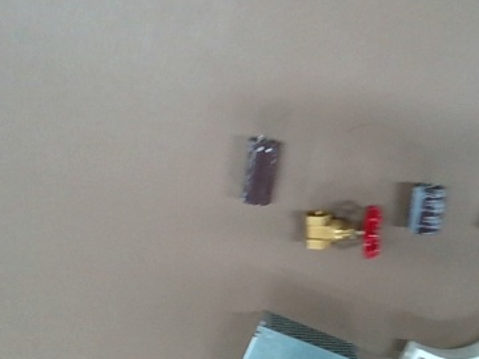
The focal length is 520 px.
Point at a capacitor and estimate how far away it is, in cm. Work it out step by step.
Location: (262, 170)
Edges: (254, 205), (266, 136)
Apparent size = sqrt((266 - 254)**2 + (205 - 136)**2) = 70 px
Actual size ~ 6.7 cm
Distance from the camera = focal length * actual size / apparent size = 520 * 6.7 / 70 = 49.8 cm
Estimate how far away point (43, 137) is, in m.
0.50
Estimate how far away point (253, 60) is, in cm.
48.2
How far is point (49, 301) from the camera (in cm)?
54.1
